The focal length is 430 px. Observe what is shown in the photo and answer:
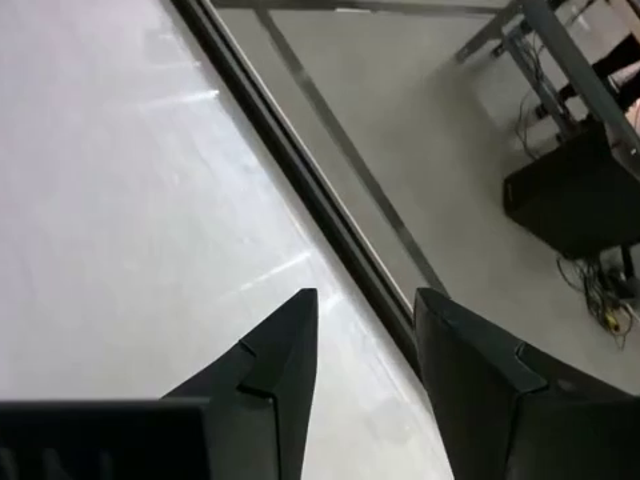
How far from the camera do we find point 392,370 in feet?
1.172

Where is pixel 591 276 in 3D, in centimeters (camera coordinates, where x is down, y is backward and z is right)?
(21.1, -243.4, 156.3)

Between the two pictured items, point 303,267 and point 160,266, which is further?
point 303,267

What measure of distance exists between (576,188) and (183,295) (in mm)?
2132

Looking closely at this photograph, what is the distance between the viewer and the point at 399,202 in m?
1.795

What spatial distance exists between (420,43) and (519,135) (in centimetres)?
84.7

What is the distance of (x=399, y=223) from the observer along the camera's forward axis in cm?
173.8

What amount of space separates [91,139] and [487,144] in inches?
95.73

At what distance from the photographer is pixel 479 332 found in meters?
0.081

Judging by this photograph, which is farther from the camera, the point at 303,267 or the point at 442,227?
the point at 442,227

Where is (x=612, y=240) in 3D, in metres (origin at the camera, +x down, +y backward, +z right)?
(0.003, -2.213, 1.538)

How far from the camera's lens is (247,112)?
1.266ft

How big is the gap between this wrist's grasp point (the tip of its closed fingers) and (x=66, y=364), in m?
0.206

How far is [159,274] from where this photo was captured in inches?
11.28

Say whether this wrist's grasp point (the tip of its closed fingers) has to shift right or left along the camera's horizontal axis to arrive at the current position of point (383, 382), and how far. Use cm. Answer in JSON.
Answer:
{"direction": "right", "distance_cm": 3.7}

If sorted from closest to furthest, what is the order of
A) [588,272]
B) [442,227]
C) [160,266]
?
[160,266] < [442,227] < [588,272]

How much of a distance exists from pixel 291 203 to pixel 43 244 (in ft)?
0.596

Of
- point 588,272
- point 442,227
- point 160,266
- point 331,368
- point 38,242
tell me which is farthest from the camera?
point 588,272

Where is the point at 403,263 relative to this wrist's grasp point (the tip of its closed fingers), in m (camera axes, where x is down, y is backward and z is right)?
(0.070, -1.540, 0.304)

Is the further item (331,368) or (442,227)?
(442,227)

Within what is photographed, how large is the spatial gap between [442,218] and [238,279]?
170.1 centimetres

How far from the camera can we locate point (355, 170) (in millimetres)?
1724

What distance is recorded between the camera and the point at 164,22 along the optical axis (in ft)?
1.231

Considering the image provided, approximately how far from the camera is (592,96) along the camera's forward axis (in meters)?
2.197

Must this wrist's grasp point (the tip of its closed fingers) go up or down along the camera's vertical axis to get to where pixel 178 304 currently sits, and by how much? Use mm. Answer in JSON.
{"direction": "down", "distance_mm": 24}

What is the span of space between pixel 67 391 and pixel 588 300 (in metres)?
2.660

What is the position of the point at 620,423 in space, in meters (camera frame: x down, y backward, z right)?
(0.019, -0.043, 0.031)
